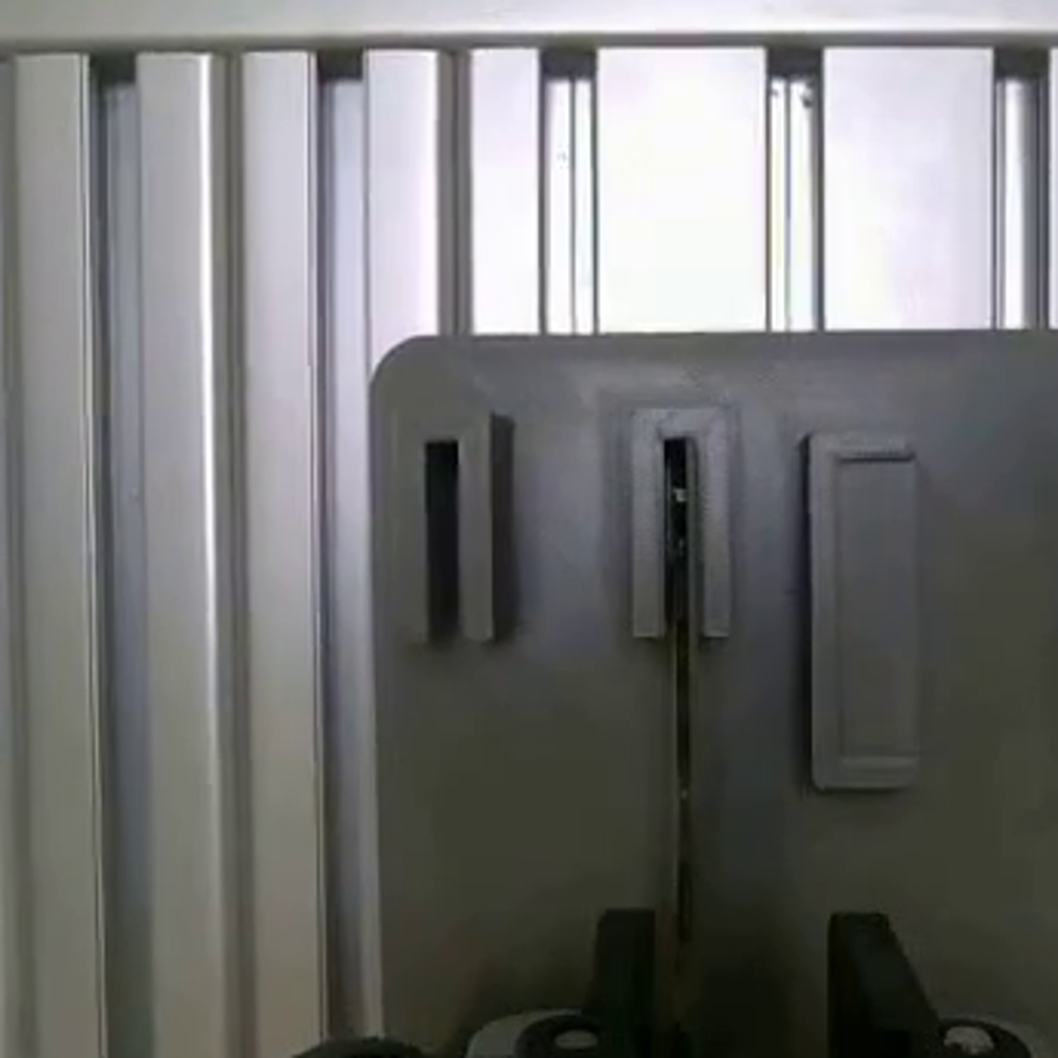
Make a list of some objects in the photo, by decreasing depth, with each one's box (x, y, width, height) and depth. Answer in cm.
- thin metal strip: [323, 52, 132, 981], 21.2 cm
- thin metal strip: [597, 49, 169, 283], 21.2 cm
- thin metal strip: [464, 46, 80, 289], 21.2 cm
- thin metal strip: [821, 49, 175, 280], 21.2 cm

